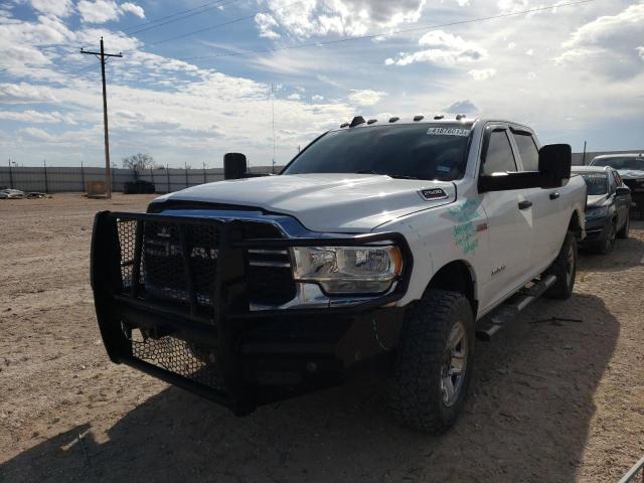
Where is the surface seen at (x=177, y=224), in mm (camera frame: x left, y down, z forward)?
(737, -85, 2633)

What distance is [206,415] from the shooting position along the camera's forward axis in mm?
3326

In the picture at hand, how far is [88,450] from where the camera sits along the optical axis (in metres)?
2.94

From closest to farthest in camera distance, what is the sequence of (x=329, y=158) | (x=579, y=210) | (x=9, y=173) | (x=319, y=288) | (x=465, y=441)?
1. (x=319, y=288)
2. (x=465, y=441)
3. (x=329, y=158)
4. (x=579, y=210)
5. (x=9, y=173)

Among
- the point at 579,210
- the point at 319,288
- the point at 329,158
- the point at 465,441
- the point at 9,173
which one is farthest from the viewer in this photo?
the point at 9,173

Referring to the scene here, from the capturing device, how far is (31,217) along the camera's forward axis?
16.3 metres

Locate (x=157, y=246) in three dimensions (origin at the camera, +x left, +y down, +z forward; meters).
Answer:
(0.94, 0.03, 2.94)

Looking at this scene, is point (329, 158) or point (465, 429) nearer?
point (465, 429)

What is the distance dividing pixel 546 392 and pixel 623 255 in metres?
6.76

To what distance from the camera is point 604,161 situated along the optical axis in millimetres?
13922

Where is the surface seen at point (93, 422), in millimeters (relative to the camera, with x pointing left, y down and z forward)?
(1444, 1139, 3254)

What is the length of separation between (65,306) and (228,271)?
4.11 metres

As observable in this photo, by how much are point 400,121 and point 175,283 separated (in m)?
2.50

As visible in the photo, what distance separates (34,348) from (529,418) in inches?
155

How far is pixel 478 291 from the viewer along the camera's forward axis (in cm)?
344

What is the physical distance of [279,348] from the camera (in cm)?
238

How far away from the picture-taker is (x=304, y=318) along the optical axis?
2430mm

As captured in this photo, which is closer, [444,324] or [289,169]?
[444,324]

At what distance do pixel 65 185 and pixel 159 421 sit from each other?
1998 inches

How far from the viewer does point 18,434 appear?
10.2ft

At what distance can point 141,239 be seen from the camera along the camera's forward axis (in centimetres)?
301

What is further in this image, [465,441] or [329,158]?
[329,158]

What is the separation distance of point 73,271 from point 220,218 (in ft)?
19.5
